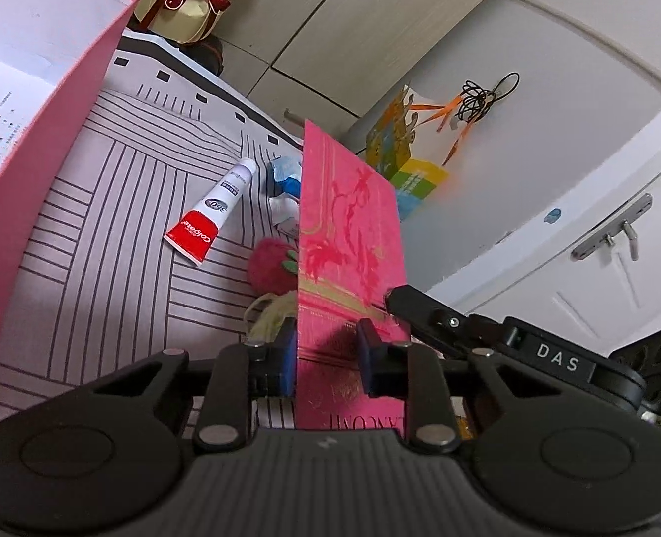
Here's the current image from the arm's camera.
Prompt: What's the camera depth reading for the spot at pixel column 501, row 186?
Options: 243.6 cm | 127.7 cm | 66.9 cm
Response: 66.9 cm

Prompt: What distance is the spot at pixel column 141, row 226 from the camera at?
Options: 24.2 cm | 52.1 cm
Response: 24.2 cm

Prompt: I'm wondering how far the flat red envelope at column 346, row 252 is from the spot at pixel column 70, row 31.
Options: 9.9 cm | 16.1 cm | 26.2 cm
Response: 26.2 cm

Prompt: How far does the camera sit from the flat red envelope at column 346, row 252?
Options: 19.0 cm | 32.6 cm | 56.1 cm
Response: 19.0 cm

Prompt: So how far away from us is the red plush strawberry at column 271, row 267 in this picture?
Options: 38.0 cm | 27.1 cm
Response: 27.1 cm

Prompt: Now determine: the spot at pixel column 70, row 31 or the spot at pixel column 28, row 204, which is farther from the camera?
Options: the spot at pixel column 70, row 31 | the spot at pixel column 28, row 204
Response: the spot at pixel column 70, row 31

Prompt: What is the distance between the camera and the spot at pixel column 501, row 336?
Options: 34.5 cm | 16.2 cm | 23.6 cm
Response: 16.2 cm

